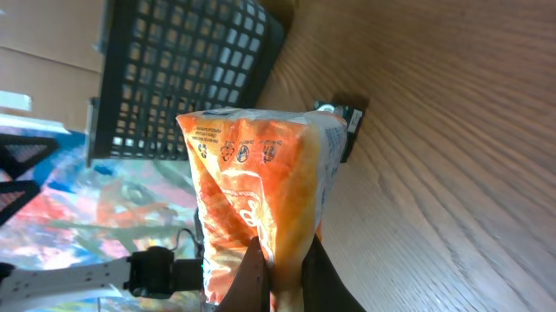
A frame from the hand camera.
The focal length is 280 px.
Is pixel 103,182 farther from the camera than pixel 69,291?
=> yes
Pixel 161,170 or pixel 309,146: which one is nearer the camera? Answer in a sentence.
=> Out of pixel 161,170 and pixel 309,146, closest to the camera is pixel 309,146.
Estimate the distance from the camera to pixel 493,117. Roughly is fine. Answer in a sentence.
=> The picture puts pixel 493,117 at a depth of 20 cm.
i need the depth for pixel 252,86
Roughly is fine. Answer in a sentence.
=> Pixel 252,86 appears at a camera distance of 55 cm.
Compute the depth of pixel 108,112 in camera coordinates. Roughly is fine. Answer in a sentence.
=> The depth of pixel 108,112 is 46 cm.
